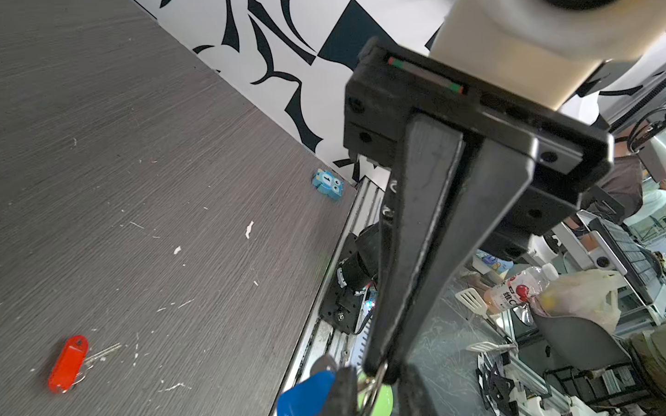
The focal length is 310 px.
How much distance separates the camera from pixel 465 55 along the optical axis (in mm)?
103

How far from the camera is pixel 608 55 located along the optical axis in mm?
55

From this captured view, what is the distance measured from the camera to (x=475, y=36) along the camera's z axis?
9.4 cm

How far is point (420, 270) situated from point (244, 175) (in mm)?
545

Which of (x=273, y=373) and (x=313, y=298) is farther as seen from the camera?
(x=313, y=298)

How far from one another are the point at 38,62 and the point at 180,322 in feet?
1.348

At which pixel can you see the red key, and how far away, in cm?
(67,362), 33.5 cm

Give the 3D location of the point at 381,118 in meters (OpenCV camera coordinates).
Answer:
(0.019, -0.033, 0.118)

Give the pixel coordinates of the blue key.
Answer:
(303, 406)

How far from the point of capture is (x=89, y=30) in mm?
595

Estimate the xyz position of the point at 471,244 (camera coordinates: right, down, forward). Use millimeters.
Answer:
(45, 11, 93)

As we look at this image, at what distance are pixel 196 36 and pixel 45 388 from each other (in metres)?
0.685

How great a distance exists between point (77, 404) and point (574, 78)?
0.450 m

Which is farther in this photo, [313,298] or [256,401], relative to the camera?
[313,298]

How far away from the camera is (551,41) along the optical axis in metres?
0.059

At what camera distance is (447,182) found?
0.318 feet

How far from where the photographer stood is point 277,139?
718 millimetres

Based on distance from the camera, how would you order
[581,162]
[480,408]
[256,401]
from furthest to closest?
[480,408] → [256,401] → [581,162]

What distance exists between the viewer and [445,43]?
10.4 centimetres

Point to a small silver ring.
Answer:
[374,389]
